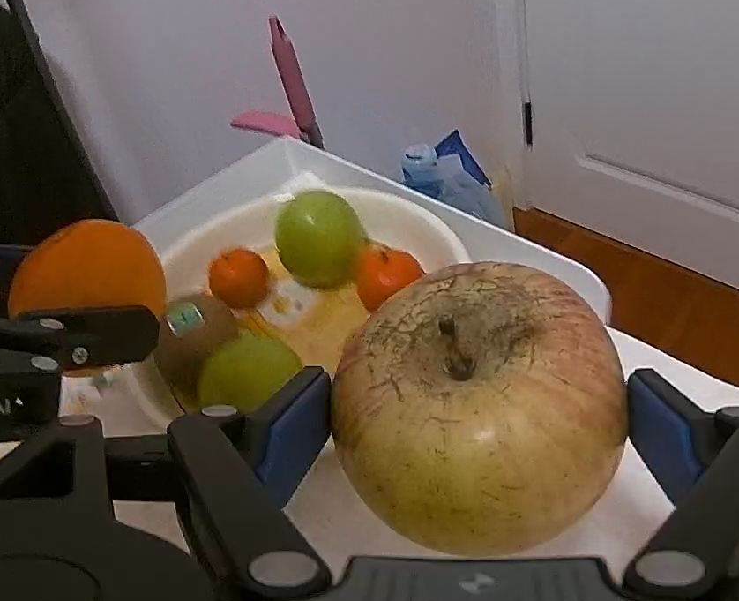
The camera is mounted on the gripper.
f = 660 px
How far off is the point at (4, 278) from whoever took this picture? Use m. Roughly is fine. 0.22 m or so.
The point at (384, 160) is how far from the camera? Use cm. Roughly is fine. That's 127 cm.
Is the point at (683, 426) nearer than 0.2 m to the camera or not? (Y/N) Y
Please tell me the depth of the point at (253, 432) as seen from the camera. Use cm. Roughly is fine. The point at (253, 432) sits about 11 cm away.
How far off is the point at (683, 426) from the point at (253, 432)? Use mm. About 72 mm apart.
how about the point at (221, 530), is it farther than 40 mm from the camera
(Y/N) Y
